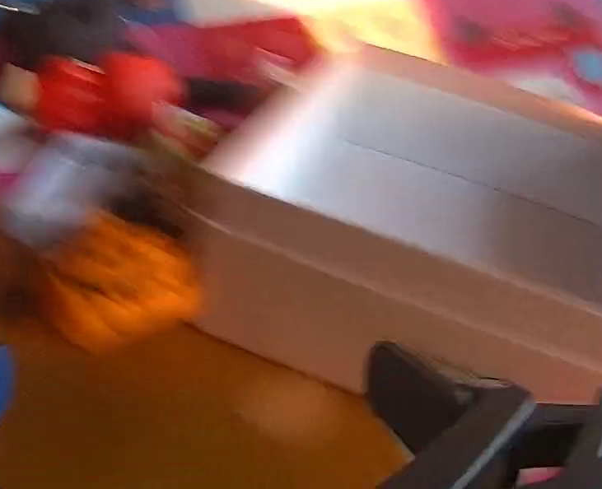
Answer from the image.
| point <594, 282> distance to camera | 31 cm |
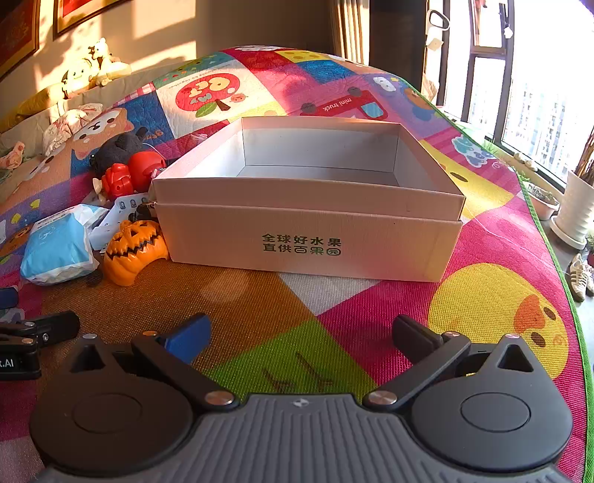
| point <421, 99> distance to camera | 48 cm |
